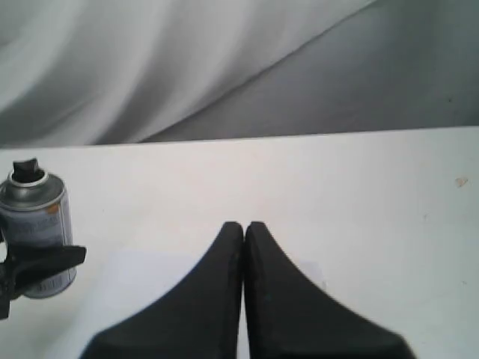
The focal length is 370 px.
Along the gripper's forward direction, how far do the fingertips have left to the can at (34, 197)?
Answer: 19.7 cm.
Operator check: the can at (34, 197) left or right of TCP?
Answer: Left.
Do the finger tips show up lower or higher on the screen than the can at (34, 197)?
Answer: Lower.
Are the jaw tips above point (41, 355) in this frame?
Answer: Yes.
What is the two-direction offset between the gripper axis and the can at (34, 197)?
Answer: Left by 17.9 cm and down by 6.7 cm.
